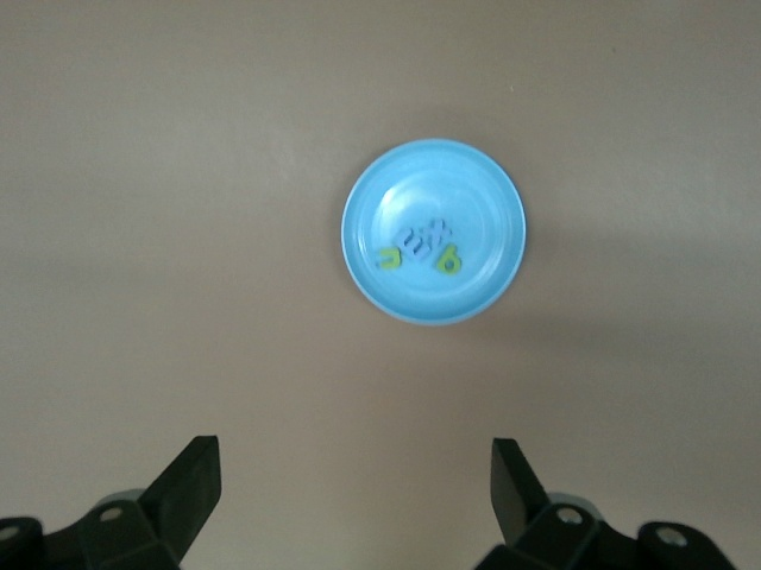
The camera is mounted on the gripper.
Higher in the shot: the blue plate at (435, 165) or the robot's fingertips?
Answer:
the blue plate at (435, 165)
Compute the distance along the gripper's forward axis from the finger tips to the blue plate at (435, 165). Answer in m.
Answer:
0.352 meters
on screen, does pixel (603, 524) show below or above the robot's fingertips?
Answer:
below
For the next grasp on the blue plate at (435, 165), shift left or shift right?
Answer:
right
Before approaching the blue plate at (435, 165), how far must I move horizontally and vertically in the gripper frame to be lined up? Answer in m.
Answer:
0.066 meters to the right, 0.167 meters up
